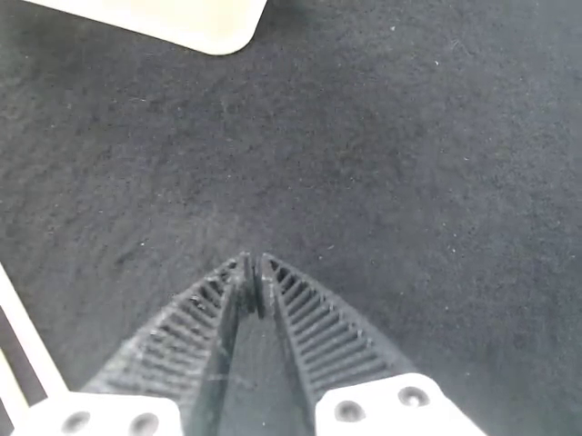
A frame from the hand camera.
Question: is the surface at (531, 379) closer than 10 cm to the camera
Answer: No.

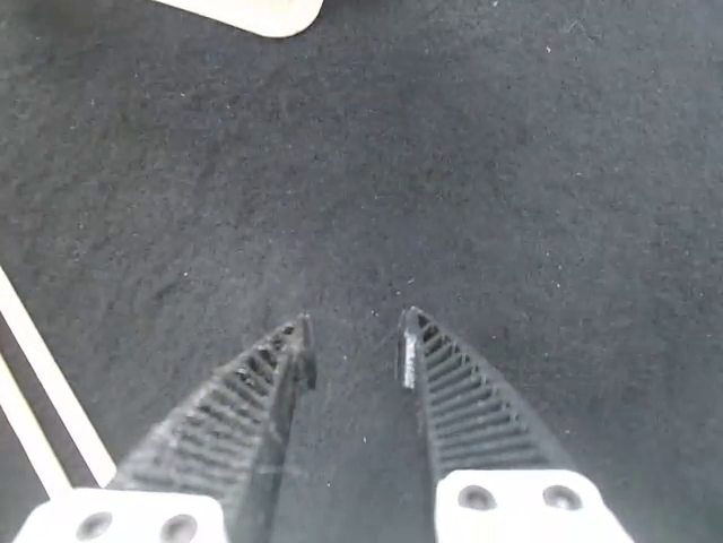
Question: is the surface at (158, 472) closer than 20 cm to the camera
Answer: Yes.

